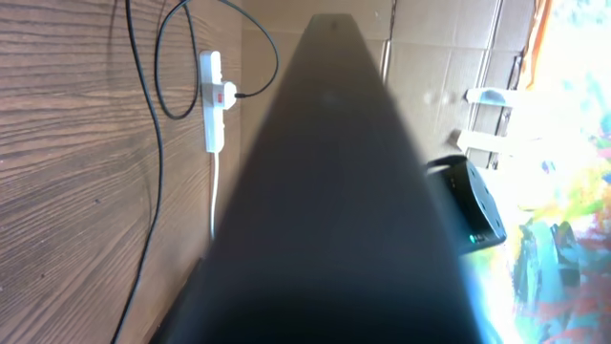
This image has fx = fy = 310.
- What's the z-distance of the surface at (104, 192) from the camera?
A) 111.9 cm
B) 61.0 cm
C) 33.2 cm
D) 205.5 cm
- C
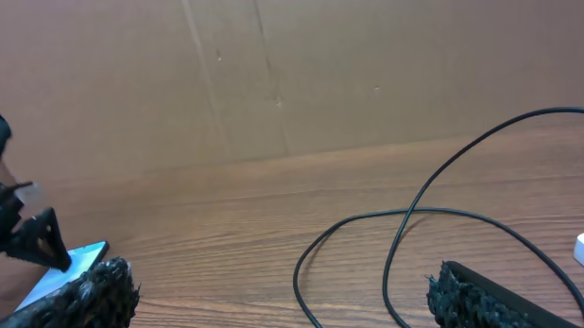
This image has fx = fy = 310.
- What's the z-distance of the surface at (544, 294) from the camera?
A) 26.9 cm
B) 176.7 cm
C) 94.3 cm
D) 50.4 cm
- A
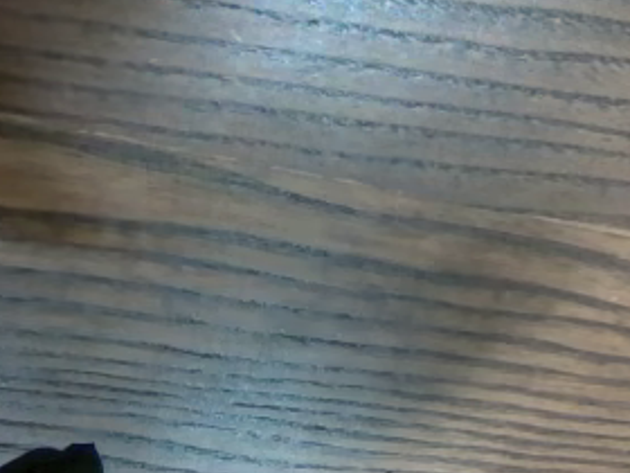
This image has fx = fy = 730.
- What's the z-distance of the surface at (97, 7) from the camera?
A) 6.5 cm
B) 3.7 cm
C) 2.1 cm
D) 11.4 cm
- D
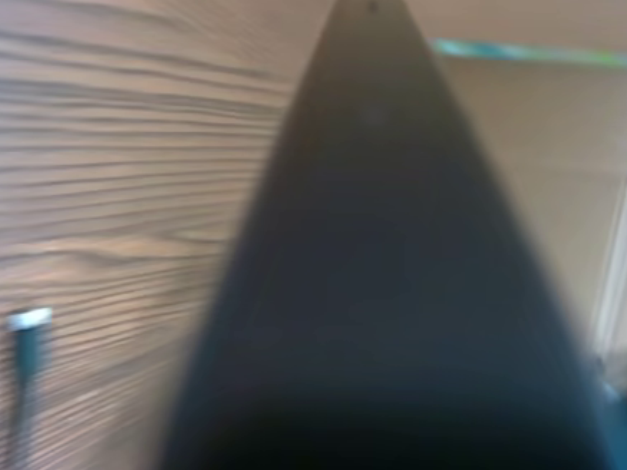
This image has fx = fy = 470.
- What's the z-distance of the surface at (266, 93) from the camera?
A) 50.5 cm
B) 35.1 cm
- B
